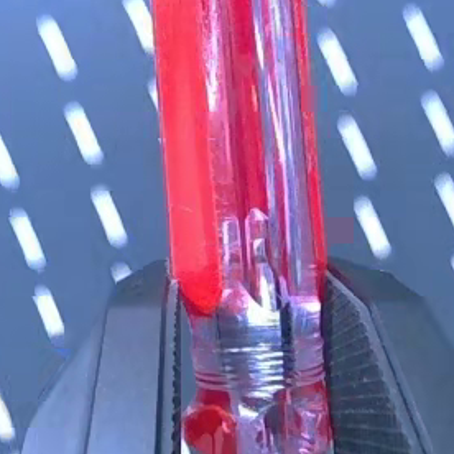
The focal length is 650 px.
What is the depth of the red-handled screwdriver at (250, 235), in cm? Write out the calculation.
Physical size ≈ 2.2 cm
Edge pixels: (170, 241), (321, 230)
Apparent size = √((321 − 170)² + (241 − 230)²) = 151 px
Depth = focal length × physical size / apparent size = 650 × 2.2 / 151 = 9.5 cm
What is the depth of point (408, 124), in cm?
15.0
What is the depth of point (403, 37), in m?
0.148
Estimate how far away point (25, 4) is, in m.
0.147
